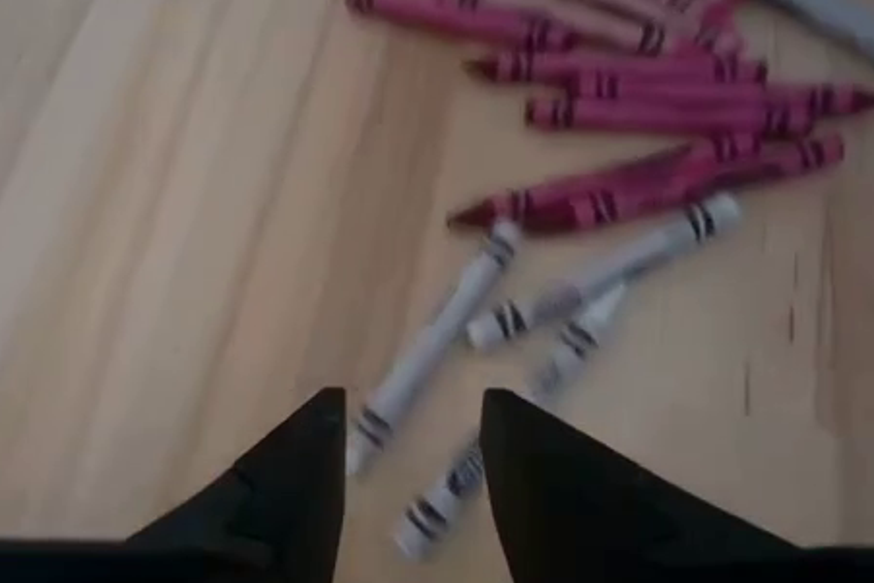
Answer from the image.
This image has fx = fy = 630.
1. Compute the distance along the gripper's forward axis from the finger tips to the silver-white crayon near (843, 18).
approx. 11.5cm
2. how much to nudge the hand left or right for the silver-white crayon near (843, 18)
right 13.8cm
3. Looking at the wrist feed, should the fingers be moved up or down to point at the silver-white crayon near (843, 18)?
up
